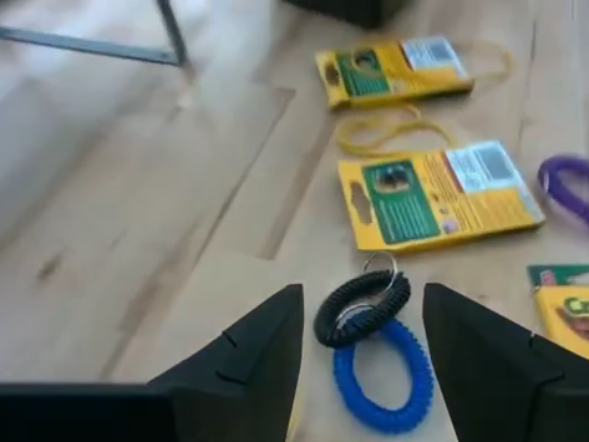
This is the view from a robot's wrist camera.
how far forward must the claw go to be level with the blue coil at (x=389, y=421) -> About 42mm
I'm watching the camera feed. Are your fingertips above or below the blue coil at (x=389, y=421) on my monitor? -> Above
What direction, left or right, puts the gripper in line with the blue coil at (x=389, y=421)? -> Right
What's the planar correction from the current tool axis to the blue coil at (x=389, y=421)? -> 16mm to the right; 87mm down
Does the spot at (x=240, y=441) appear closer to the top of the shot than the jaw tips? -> No
